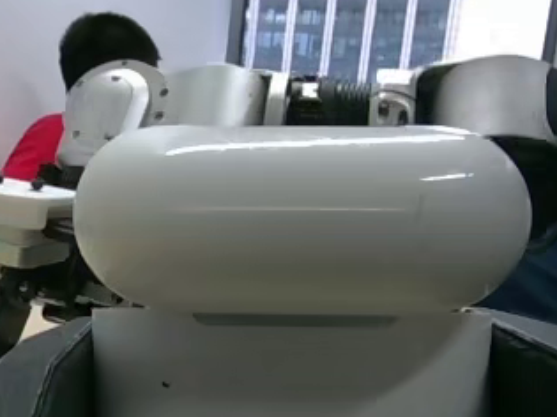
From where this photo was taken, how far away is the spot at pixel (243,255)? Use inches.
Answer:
Maybe 3.0 inches.
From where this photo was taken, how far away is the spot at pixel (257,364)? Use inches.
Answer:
Maybe 3.3 inches.
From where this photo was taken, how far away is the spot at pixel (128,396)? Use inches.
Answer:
Maybe 3.3 inches.
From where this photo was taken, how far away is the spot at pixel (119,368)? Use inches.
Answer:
Maybe 3.3 inches.
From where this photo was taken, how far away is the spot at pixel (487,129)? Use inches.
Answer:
Maybe 12.4 inches.
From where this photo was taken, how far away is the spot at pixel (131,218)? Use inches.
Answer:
Maybe 2.9 inches.
